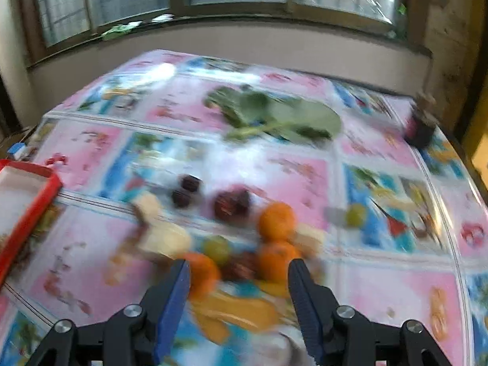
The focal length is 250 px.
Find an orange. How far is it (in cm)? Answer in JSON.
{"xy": [203, 273], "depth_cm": 16.8}
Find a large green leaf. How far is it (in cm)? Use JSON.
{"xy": [280, 117], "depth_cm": 34.6}
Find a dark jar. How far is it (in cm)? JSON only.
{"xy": [419, 129], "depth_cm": 29.7}
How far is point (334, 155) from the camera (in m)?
0.299
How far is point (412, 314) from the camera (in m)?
0.154
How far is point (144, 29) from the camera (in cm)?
102.9
